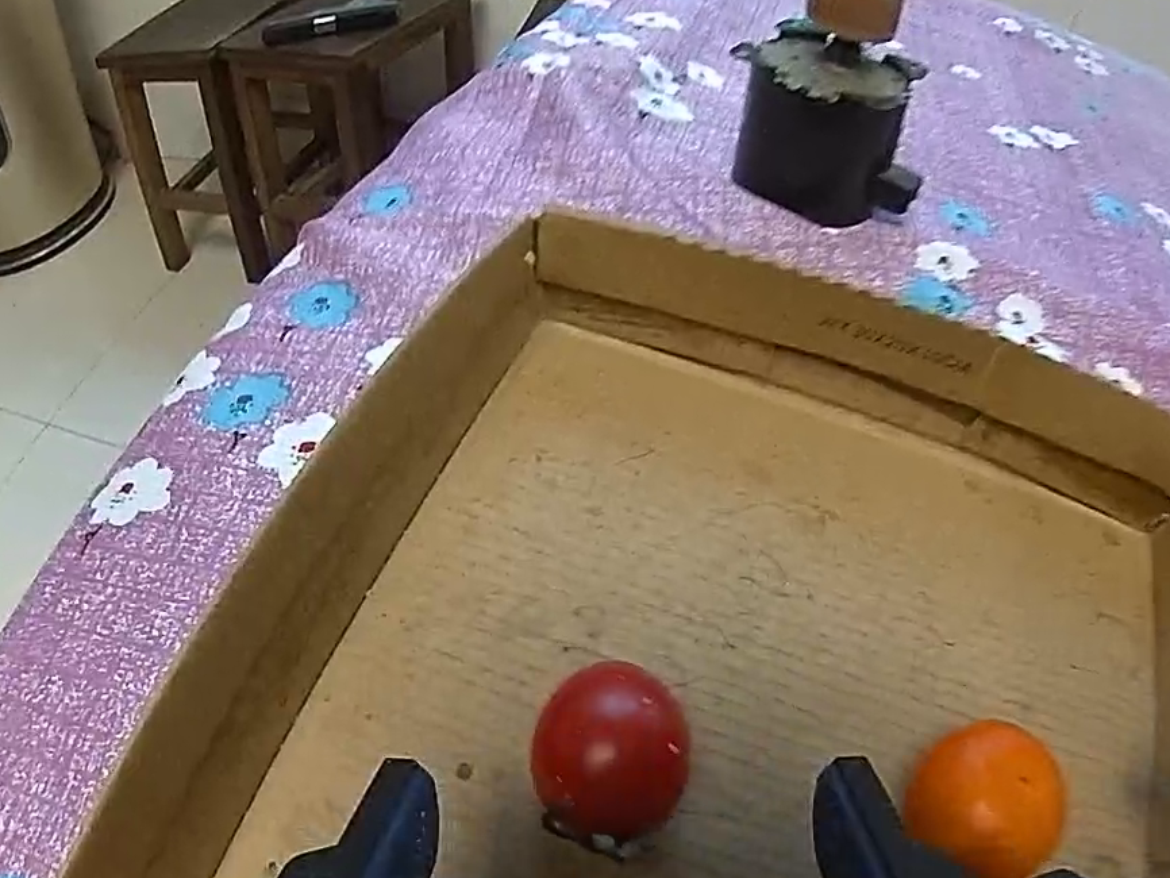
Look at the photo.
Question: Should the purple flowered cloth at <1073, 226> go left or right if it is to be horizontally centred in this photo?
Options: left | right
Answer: left

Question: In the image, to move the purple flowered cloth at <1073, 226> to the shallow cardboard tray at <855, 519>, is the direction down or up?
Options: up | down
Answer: down

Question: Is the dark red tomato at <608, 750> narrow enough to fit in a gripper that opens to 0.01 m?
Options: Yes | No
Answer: No

